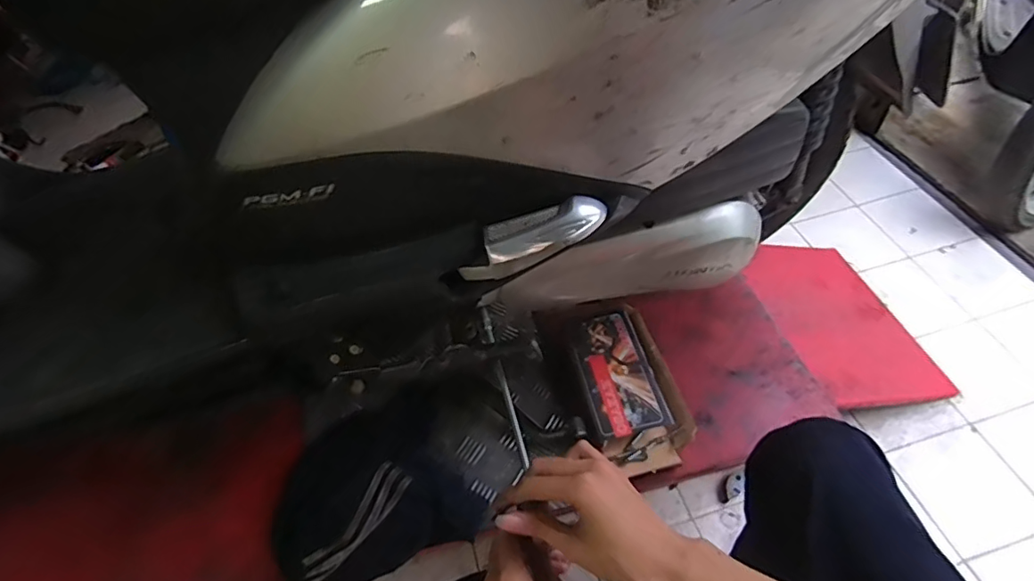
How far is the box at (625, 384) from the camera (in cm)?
81.5
